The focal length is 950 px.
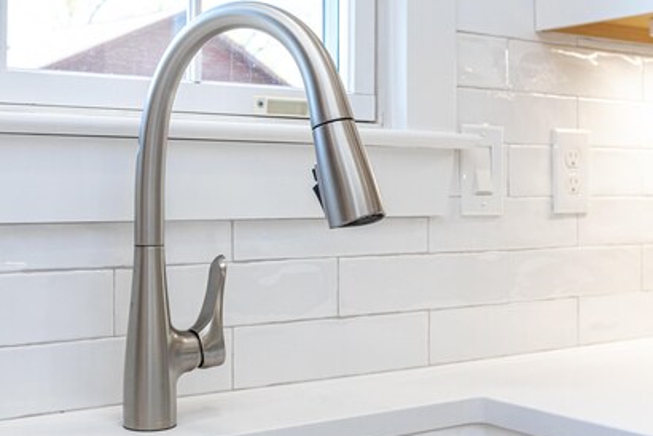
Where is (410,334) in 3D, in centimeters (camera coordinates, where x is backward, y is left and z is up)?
(-133, -12, -16)

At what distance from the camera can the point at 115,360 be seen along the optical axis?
3.57 feet

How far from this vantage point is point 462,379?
1270mm

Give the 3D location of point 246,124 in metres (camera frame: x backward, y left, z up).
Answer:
(-1.14, 0.10, 0.11)

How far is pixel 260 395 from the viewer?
45.6 inches

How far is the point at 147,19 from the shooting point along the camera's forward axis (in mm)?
1185

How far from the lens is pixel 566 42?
4.96 feet

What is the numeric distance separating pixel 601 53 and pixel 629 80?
78 mm

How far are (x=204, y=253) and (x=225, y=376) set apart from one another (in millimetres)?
153

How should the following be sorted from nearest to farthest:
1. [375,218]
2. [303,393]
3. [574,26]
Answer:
[375,218] < [303,393] < [574,26]

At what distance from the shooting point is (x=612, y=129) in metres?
1.57

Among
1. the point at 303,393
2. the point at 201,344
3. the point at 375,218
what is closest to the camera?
the point at 375,218

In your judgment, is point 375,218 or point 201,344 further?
point 201,344

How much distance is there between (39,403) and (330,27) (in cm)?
65

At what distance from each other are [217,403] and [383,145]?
391 mm

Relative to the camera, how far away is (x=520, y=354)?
145 cm

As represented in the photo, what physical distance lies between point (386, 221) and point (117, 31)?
441mm

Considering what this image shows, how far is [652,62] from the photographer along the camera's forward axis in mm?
1632

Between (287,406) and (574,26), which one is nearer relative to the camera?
(287,406)

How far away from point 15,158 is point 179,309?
10.6 inches

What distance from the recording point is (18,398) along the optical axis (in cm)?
102

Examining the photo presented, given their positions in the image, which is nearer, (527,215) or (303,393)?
(303,393)

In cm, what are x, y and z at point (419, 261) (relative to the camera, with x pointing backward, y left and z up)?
(-134, -13, -6)
